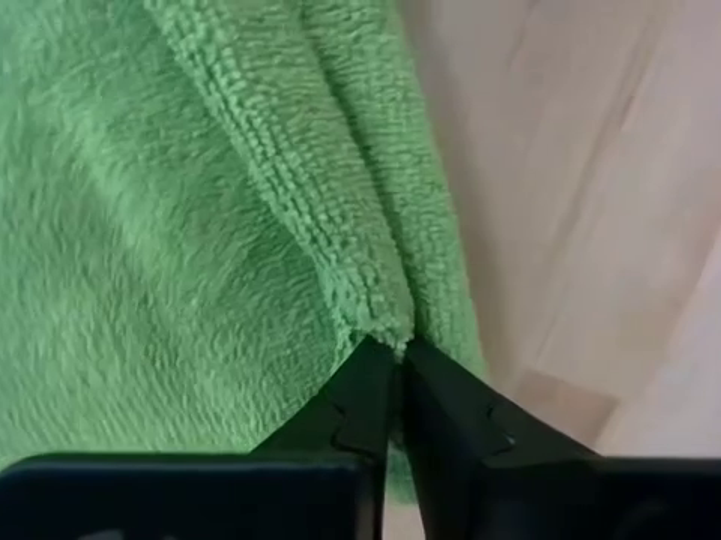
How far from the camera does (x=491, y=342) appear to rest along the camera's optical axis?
0.357 feet

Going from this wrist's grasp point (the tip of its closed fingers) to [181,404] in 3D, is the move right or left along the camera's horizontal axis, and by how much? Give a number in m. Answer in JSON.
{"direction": "left", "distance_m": 0.050}

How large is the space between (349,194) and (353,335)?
3.0 centimetres

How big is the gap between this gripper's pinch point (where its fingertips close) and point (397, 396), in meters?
0.017

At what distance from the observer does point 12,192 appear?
3.82 inches

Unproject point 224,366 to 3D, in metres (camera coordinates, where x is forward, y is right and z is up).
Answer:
(0.109, -0.031, -0.022)

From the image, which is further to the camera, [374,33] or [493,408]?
[374,33]

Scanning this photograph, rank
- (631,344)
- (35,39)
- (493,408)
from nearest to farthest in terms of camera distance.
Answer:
(493,408) → (35,39) → (631,344)

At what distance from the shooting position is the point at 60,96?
9.5 centimetres

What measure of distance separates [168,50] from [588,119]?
0.087 meters

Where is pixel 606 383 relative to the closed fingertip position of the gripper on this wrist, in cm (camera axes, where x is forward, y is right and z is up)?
(0.5, 4.9, -0.7)

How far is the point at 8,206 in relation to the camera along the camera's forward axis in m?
0.097

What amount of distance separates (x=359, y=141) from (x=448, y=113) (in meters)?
0.019

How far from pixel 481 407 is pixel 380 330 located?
0.109ft

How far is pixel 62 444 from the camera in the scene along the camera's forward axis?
109 millimetres

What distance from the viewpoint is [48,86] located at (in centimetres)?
9.4

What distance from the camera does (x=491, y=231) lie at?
104 mm

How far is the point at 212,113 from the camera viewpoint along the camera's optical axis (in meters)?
0.095

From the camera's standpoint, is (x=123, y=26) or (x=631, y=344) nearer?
(x=123, y=26)

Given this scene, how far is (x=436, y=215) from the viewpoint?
10.2cm

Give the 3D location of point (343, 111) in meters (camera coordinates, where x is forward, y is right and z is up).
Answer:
(0.100, -0.004, 0.033)

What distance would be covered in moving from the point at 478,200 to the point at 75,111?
0.083m

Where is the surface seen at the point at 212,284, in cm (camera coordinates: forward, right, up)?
(10.5, -3.2, -0.3)

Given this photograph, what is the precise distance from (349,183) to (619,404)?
0.084 m

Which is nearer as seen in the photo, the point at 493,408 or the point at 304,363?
the point at 493,408

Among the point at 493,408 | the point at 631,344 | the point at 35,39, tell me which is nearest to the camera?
the point at 493,408
